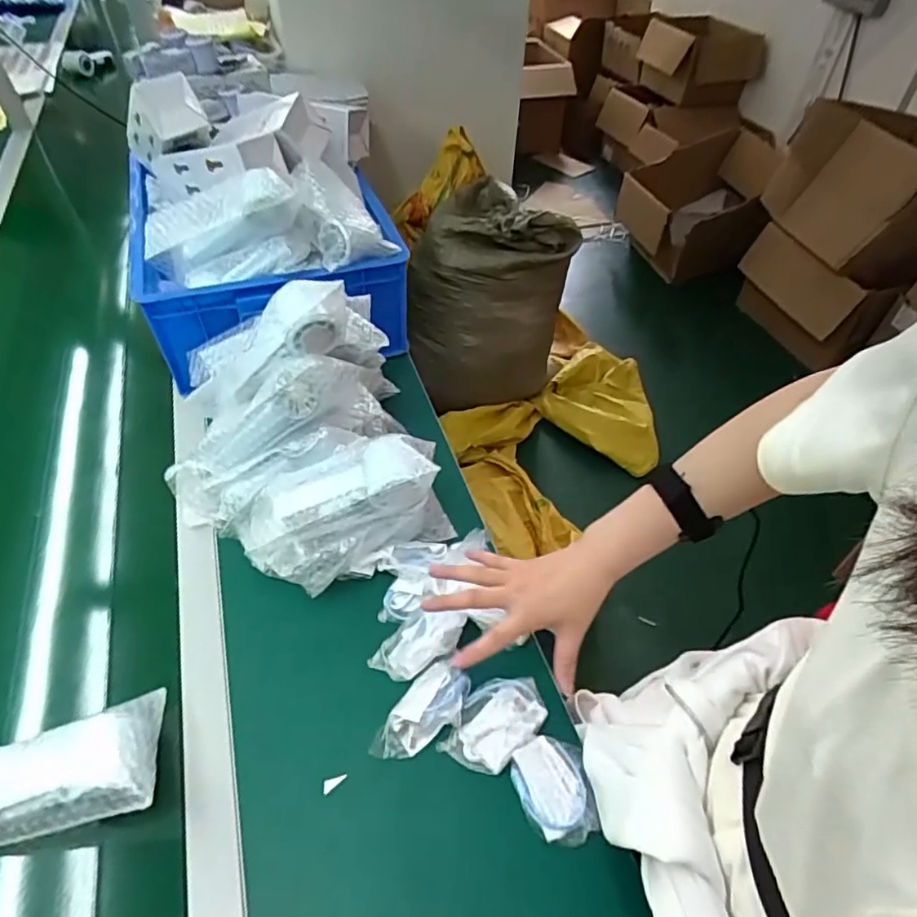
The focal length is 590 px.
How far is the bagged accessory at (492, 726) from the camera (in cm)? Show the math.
Edge pixels: (531, 678), (472, 770)
True span ~ 10.0 cm
Apparent span = sqrt((531 - 472)**2 + (770 - 678)**2) = 109 px
Depth = focal length * true span / apparent span = 590 * 10.0 / 109 = 54.1 cm
